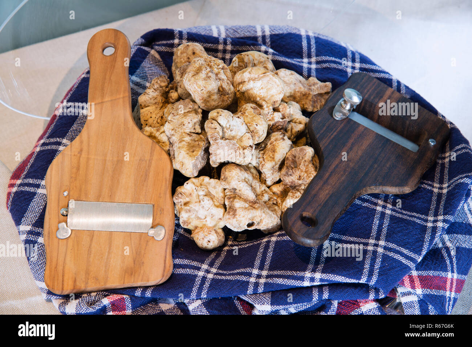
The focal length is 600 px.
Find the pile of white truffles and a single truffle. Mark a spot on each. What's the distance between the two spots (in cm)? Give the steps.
Pile of white truffles: at (232, 139), depth ≈ 44.9 cm
Single truffle: at (186, 137), depth ≈ 45.1 cm
Difference in the image plane ≈ 3.5 cm
Depth difference = 45.1 - 44.9 = 0.2 cm
Total distance = √(difference in the image plane² + depth difference²) = √(3.5² + 0.2²) = 3.5 cm
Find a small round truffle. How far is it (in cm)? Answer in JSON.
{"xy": [209, 83], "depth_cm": 45.2}
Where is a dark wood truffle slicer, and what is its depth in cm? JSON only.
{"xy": [362, 153], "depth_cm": 46.6}
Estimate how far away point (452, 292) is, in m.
0.473
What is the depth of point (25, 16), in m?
0.528
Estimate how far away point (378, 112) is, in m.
0.495
